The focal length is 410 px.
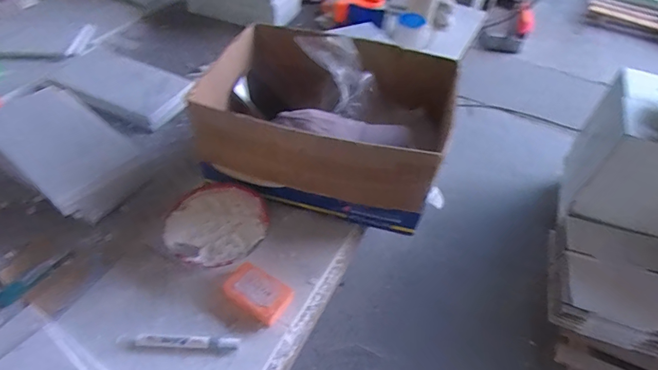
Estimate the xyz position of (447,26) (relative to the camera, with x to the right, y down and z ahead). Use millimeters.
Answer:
(369, -492, 1285)

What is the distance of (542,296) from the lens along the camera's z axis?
1473mm

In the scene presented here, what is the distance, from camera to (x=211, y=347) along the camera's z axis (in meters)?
0.586

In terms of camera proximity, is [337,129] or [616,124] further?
[616,124]

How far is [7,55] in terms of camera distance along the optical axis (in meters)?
1.088

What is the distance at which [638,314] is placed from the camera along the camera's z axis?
1.353 meters

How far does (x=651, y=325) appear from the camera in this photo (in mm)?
1324

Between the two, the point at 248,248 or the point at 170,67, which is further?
the point at 170,67

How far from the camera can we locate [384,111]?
81.7cm

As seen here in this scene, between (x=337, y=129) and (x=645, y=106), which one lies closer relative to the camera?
(x=337, y=129)

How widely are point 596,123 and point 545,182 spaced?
1.260 feet

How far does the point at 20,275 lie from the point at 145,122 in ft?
1.241

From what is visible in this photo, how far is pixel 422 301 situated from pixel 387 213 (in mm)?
965

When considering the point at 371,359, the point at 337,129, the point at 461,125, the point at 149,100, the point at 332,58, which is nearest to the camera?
the point at 337,129

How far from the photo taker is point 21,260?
69.1 cm

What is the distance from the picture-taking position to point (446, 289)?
1593 millimetres

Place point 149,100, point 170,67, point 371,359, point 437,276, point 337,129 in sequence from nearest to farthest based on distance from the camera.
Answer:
point 337,129
point 149,100
point 170,67
point 371,359
point 437,276

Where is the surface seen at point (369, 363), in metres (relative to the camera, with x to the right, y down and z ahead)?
(0.134, 0.585, 1.356)

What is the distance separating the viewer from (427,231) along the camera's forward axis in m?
1.753

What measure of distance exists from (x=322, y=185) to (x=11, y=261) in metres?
0.538

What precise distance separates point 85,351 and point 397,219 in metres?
0.509

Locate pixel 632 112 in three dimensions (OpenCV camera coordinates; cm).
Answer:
(104.2, -24.8, 142.0)

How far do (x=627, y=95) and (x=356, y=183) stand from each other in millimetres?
1326
